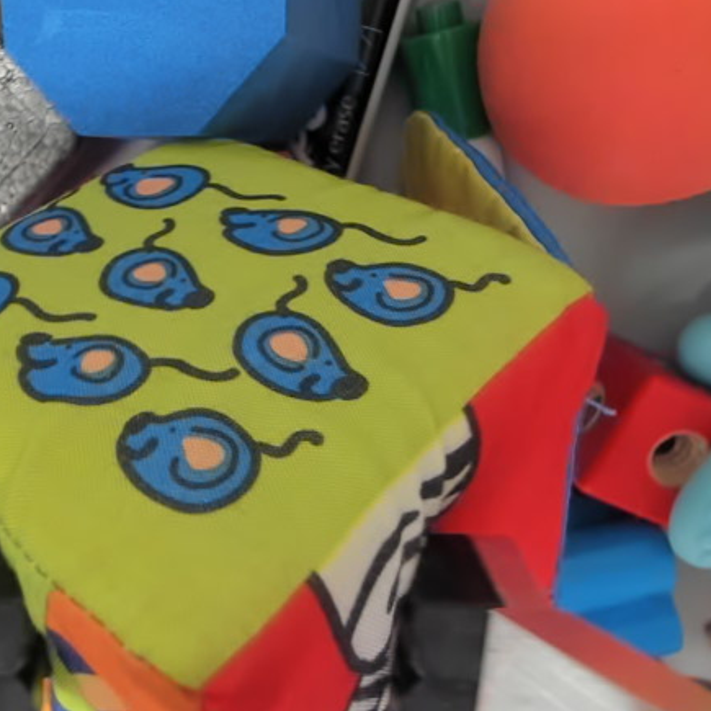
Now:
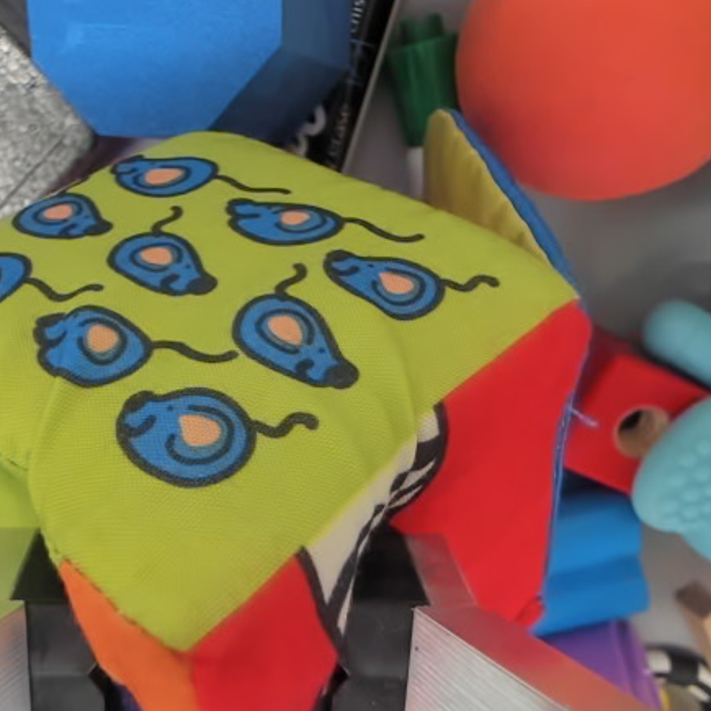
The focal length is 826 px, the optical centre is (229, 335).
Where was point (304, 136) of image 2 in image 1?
[305, 131]
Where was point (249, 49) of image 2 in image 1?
[248, 38]
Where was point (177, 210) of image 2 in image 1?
[169, 222]
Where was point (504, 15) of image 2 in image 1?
[534, 0]
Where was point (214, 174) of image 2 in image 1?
[206, 182]
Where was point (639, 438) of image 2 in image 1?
[676, 467]
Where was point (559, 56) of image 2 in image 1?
[598, 46]
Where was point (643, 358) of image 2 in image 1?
[679, 379]
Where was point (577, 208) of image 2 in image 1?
[606, 214]
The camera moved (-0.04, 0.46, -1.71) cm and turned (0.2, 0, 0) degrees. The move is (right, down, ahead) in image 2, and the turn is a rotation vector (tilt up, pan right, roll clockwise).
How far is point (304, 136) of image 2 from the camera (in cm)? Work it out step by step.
Same point in image 1: (305, 131)
Lens distortion: small
Corrected for the turn = (305, 131) rotated by (-0.2, 0, 0) degrees = (305, 134)
Parallax in y = 134 - 136 = -2 px, too small to triangulate
Estimated depth ~ 19.2 cm
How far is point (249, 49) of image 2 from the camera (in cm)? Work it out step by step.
Same point in image 1: (248, 38)
Lens distortion: small
Corrected for the turn = (248, 38) rotated by (-0.2, 0, 0) degrees = (248, 41)
Parallax in y = 41 - 49 = -8 px, too small to triangulate
Estimated depth ~ 14.2 cm
